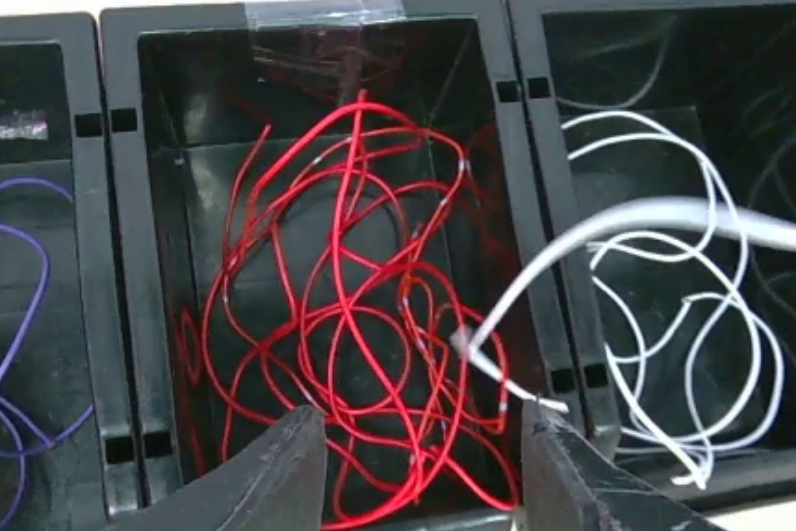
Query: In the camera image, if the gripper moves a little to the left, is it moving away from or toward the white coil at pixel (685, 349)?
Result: away from
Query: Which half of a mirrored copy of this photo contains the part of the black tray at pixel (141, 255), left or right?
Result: right
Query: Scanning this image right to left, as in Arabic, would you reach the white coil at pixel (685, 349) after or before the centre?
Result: before
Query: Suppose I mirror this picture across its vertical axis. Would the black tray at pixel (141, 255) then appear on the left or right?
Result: right
